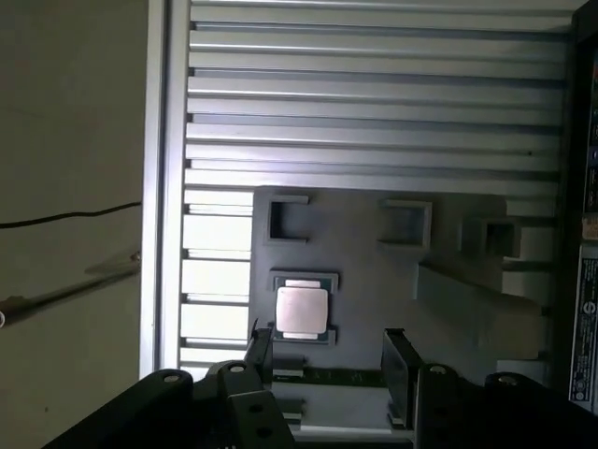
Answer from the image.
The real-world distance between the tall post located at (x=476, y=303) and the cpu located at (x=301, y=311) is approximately 14.9 centimeters.
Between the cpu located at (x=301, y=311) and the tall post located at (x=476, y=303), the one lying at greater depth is the cpu.
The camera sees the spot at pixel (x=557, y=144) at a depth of 31.6 centimeters.
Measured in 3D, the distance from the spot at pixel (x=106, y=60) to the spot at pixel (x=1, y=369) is 104.7 centimeters.
